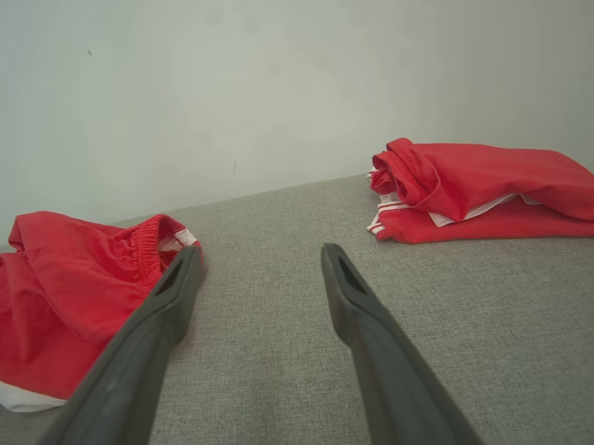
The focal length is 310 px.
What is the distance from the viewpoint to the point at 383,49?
47.5 centimetres

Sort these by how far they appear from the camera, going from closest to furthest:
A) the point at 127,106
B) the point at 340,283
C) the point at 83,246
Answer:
the point at 340,283 → the point at 83,246 → the point at 127,106

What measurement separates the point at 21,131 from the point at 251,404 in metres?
0.642

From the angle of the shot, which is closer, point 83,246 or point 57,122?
point 83,246

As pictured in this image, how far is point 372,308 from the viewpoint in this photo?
8.2cm

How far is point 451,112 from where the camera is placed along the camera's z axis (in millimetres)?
529

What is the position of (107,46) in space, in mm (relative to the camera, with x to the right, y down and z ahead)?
(-299, -281, 447)

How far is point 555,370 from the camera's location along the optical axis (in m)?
0.165

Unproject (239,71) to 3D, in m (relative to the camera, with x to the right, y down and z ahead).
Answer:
(-0.093, -0.244, 0.478)

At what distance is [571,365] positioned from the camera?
0.165 metres

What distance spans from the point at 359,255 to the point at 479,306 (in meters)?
0.091

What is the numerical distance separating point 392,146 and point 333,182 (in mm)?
97

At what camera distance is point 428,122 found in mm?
536

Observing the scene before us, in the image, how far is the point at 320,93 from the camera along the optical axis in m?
0.503

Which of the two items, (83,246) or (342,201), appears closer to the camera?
(83,246)

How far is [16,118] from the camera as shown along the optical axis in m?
0.491

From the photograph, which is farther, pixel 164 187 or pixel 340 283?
pixel 164 187

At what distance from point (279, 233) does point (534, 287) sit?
205mm

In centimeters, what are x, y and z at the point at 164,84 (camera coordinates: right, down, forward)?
(-21.8, -22.9, 48.1)

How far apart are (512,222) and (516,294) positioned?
0.074m

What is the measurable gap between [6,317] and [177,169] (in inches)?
15.74

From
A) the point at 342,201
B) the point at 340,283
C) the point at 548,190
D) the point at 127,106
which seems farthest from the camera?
the point at 127,106

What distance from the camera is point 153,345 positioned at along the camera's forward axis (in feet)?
0.223
